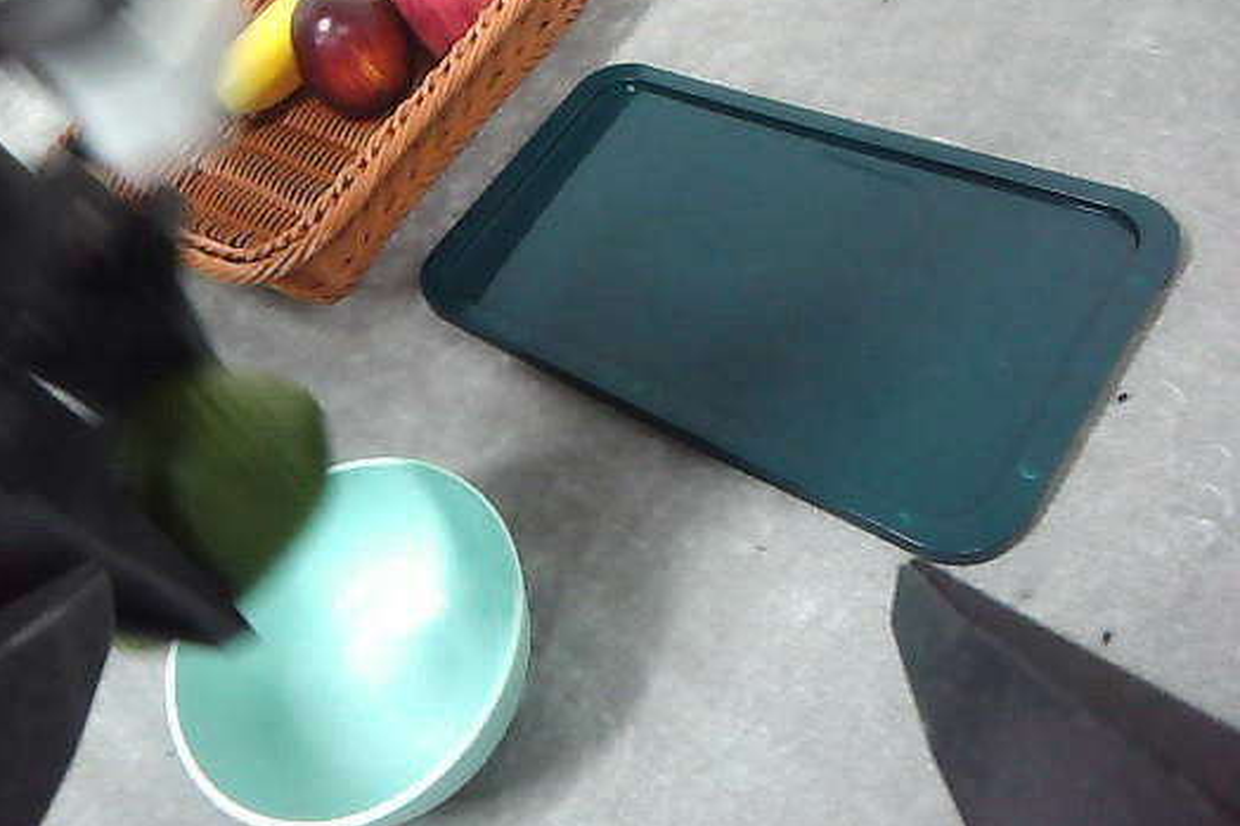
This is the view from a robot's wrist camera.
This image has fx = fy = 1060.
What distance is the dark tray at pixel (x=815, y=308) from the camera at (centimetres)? 41.2 centimetres
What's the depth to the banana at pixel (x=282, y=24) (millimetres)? 553 millimetres
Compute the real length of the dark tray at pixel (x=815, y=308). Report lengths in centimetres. 27.1 centimetres
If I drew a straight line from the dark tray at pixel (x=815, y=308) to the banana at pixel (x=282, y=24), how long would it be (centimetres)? 31.2 centimetres
